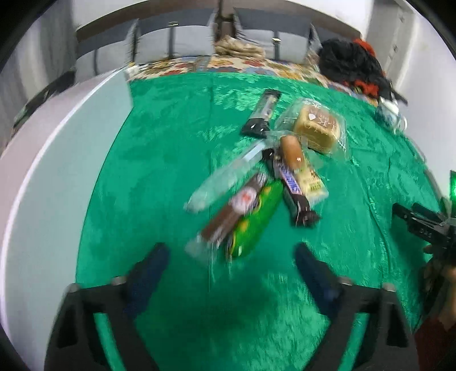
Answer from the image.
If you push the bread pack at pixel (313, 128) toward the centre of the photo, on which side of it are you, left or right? Right
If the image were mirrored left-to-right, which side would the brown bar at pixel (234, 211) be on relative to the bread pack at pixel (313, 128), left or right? Right
